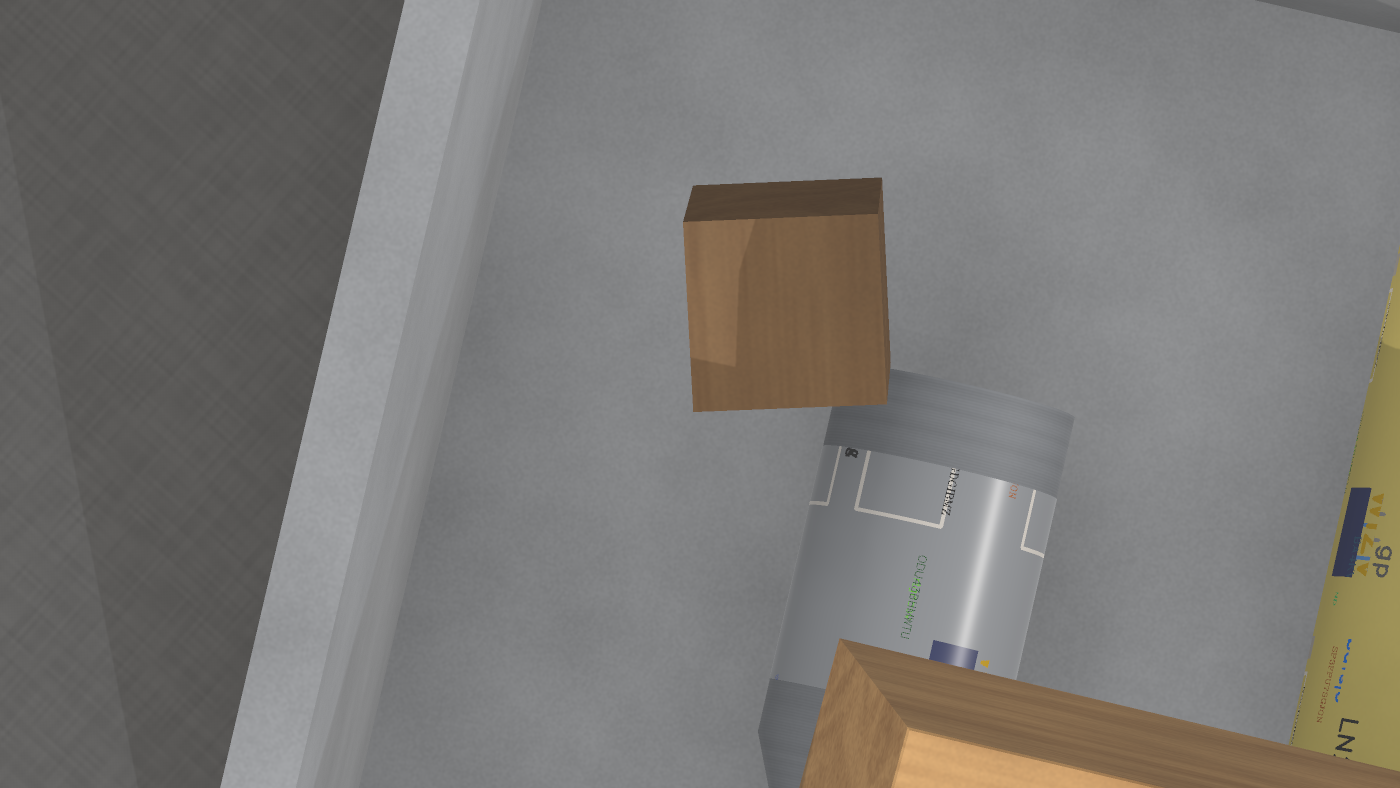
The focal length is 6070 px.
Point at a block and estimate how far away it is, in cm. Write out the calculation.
Position in the image: (787, 294)
Edges: (687, 299), (886, 290)
Size in pixels = √((886 − 687)² + (299 − 290)²) = 199 px
Real size ≈ 3.4 cm
Depth = focal length × real size ÷ size in pixels = 6070 × 3.4 ÷ 199 = 103.7 cm
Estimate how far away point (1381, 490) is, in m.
1.053
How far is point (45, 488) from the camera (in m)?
1.115
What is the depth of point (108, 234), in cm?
111.8
